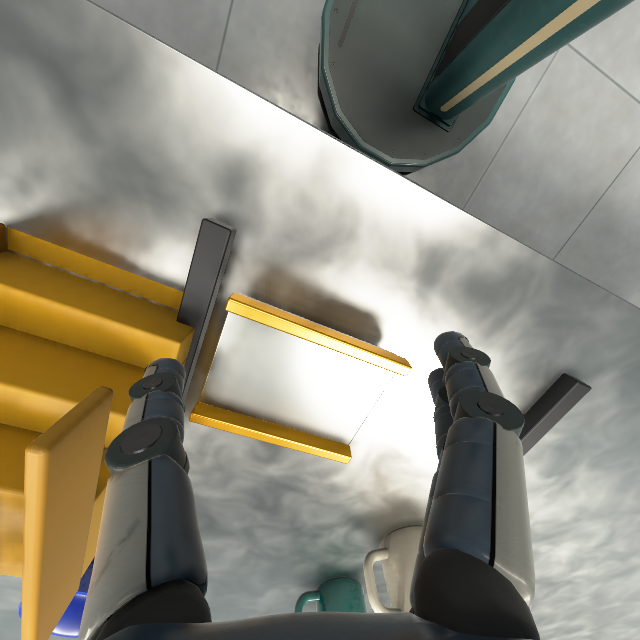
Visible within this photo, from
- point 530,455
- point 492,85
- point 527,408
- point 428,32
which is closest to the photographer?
point 527,408

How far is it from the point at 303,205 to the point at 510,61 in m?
0.557

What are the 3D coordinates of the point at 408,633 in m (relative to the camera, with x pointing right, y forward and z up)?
(0.011, 0.032, -0.039)

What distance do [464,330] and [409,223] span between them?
0.109 metres

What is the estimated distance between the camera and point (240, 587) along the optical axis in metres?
0.374

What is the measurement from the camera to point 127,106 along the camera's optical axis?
15.2cm

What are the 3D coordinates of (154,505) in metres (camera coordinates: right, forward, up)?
(-0.035, 0.054, -0.040)

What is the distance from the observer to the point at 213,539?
32.5cm

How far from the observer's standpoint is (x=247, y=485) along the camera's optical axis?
11.35 inches

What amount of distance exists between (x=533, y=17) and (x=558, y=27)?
37mm

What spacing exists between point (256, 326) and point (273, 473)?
0.643 feet

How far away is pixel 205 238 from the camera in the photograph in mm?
169

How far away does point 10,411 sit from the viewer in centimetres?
13.8

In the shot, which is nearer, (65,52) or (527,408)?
(65,52)

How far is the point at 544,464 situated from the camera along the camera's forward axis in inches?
11.88

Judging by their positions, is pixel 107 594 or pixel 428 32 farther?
pixel 428 32

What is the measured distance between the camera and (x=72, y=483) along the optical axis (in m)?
0.095

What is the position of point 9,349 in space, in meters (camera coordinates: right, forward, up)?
(-0.184, 0.149, -0.017)

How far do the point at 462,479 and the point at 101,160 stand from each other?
24.3 cm

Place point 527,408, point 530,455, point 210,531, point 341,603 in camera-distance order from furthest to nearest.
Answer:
point 341,603 > point 210,531 > point 530,455 > point 527,408

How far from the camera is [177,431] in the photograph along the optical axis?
73 millimetres

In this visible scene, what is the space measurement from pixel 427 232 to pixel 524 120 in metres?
1.173
